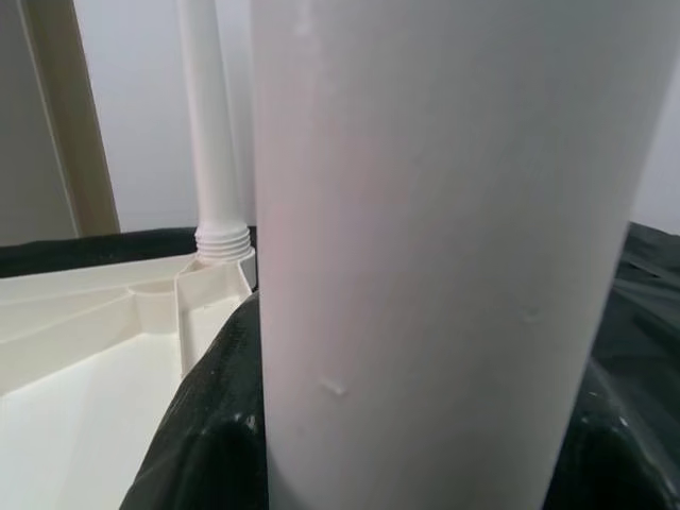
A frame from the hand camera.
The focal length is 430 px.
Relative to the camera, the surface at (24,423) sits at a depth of 8.6 in.
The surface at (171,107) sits 17.7 in from the camera.
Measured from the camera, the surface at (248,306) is 2.9 in away.
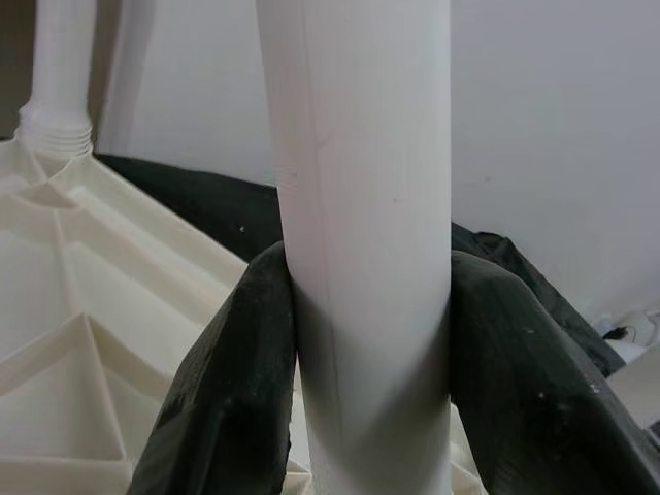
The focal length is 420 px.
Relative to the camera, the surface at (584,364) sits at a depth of 2.2 in.
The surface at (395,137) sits 2.6 in from the camera.
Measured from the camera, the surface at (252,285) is 2.9 in away.
